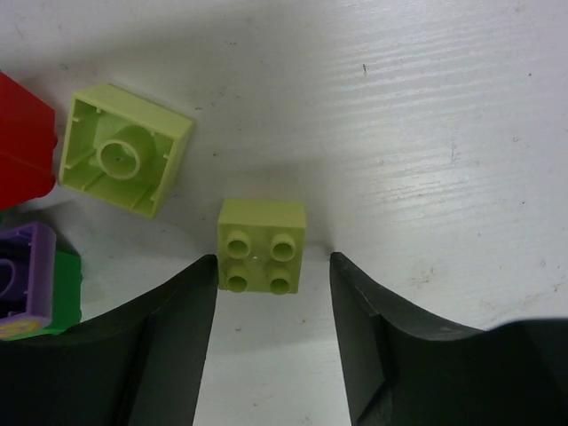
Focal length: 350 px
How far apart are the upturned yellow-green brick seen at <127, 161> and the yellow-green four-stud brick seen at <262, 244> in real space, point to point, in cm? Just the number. 5.4
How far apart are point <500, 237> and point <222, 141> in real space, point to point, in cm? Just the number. 12.5
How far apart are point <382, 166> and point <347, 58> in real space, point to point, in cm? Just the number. 4.2
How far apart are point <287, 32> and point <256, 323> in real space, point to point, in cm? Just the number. 12.9
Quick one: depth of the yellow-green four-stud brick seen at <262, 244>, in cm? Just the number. 13.1
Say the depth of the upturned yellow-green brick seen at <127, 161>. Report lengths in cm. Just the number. 11.5
